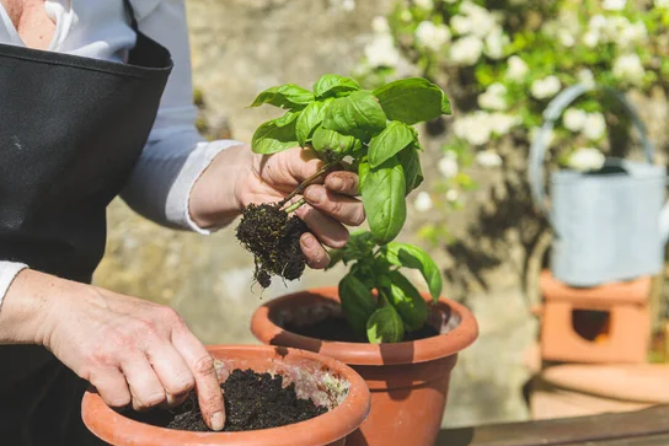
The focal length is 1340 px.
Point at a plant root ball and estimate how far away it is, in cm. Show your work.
Position in the image: (272, 242)
Opposite edges: (255, 204), (289, 279)
Apparent size = √((289 - 255)² + (279 - 204)²) = 82 px
Actual size ≈ 6.6 cm
Depth = focal length × actual size / apparent size = 1340 × 6.6 / 82 = 107.9 cm
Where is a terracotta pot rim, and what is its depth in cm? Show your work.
Position in the image: (235, 441)
Opposite edges: (97, 436), (368, 409)
Apparent size = √((368 - 97)² + (436 - 409)²) = 272 px
Actual size ≈ 19.1 cm
Depth = focal length × actual size / apparent size = 1340 × 19.1 / 272 = 94.1 cm
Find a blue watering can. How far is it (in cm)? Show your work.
Position in the image: (603, 208)
Opposite edges: (566, 90), (622, 279)
Apparent size = √((622 - 566)² + (279 - 90)²) = 197 px
Actual size ≈ 32.1 cm
Depth = focal length × actual size / apparent size = 1340 × 32.1 / 197 = 218.3 cm
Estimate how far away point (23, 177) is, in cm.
111.1
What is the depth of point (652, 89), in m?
2.367
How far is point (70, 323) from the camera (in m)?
0.997
